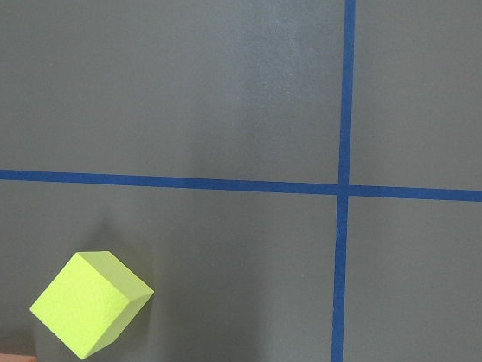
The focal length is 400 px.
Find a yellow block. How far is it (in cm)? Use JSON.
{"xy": [92, 303], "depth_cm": 31.8}
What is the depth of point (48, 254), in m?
0.390
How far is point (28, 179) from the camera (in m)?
0.400
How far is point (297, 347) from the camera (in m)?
0.361
